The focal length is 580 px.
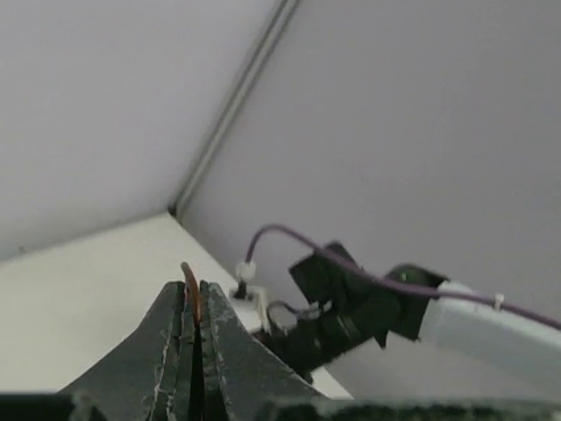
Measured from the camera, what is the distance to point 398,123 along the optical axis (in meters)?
0.902

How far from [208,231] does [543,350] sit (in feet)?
2.327

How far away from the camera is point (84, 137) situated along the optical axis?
0.795 meters

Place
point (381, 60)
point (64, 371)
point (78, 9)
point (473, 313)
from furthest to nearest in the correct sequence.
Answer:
point (381, 60) > point (64, 371) > point (78, 9) > point (473, 313)

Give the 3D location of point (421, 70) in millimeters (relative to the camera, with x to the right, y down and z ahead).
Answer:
(200, -203, 867)

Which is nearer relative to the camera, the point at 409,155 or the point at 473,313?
the point at 473,313

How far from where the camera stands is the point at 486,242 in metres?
0.879

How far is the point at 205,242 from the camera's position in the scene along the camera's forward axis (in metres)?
1.138

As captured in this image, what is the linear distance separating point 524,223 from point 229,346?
2.719ft

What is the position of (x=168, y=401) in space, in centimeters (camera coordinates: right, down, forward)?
(-1.4, 2.5, 7.1)

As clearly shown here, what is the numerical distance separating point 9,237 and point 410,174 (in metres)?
0.620

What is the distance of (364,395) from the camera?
40.78 inches

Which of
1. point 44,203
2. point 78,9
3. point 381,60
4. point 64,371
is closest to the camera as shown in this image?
point 78,9

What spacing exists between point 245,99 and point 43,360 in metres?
0.555

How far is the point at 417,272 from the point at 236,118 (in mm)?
511

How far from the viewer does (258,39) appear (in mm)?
975

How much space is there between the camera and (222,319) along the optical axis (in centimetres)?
11.0

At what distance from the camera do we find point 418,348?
3.189 feet

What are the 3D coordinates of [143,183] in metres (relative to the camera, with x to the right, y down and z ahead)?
(-0.250, -0.048, 1.009)

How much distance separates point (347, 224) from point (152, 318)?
0.884 metres

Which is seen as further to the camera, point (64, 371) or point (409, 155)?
point (409, 155)

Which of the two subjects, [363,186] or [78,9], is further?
[363,186]

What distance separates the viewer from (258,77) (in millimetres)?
1000
